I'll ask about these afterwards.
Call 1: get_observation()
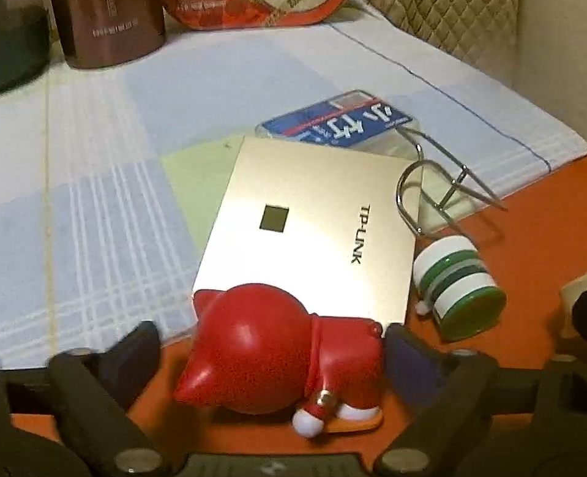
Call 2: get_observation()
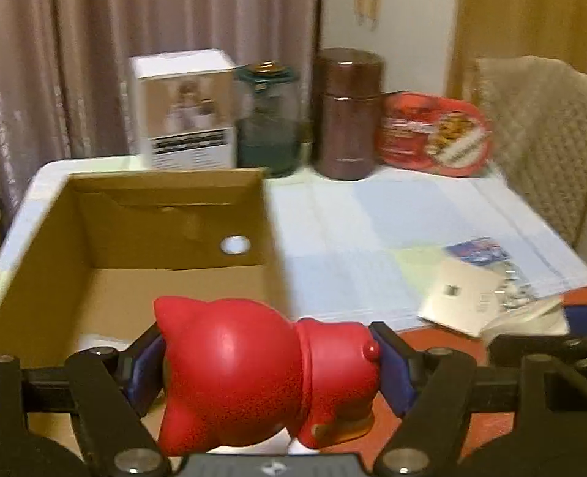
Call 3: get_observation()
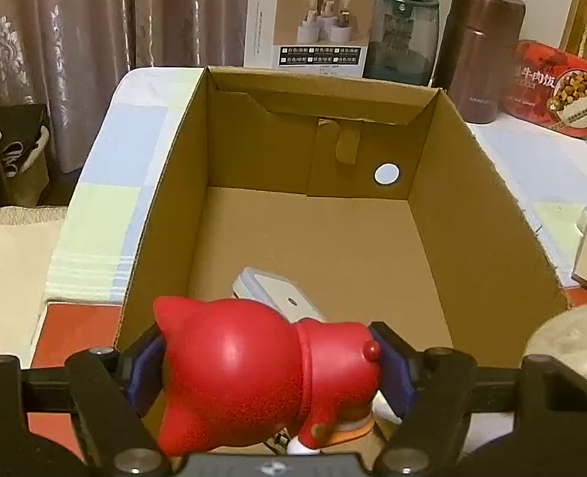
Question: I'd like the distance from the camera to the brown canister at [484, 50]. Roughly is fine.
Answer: 563 mm

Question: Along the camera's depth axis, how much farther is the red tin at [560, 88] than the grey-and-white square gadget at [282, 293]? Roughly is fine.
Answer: 319 mm

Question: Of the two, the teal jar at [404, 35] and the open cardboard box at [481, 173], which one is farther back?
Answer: the teal jar

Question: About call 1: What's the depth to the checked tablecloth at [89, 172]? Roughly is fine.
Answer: 270 mm

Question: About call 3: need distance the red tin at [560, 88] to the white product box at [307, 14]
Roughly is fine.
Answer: 436 mm

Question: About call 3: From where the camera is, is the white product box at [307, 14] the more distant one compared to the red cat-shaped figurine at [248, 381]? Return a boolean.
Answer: true

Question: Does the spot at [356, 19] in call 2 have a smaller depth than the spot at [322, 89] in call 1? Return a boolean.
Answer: false

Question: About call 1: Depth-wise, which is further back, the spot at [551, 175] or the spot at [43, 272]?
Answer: the spot at [551, 175]

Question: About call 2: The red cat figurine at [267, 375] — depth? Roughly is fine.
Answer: 115 mm

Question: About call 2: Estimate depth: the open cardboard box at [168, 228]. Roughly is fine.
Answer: 491 mm

